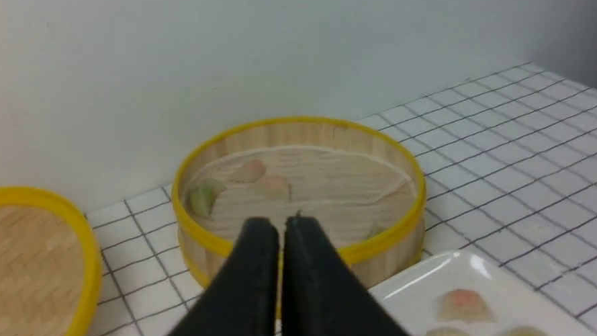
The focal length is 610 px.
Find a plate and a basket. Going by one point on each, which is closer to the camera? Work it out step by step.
Plate: pixel (440, 270), depth ≈ 56.1 cm
Basket: pixel (299, 122), depth ≈ 73.3 cm
Comparison: 56.1 < 73.3
Closer: plate
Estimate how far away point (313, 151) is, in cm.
72.9
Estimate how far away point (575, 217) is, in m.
0.655
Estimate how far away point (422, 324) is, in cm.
52.0
